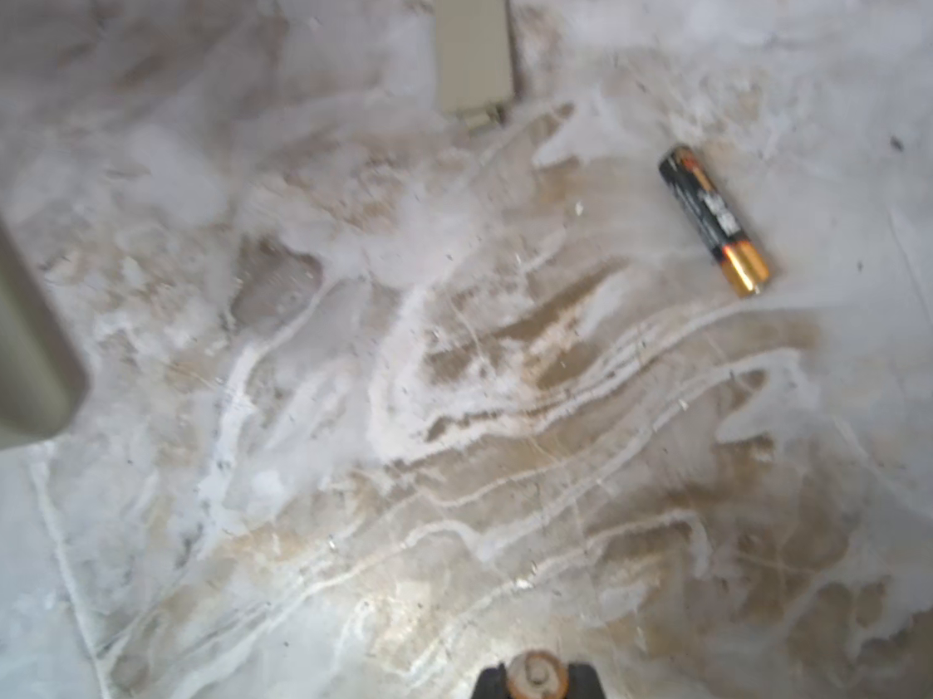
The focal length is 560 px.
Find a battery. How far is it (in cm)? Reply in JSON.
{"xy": [734, 251], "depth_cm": 14.8}
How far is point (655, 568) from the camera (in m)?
0.152
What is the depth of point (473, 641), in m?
0.160
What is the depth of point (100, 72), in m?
0.212
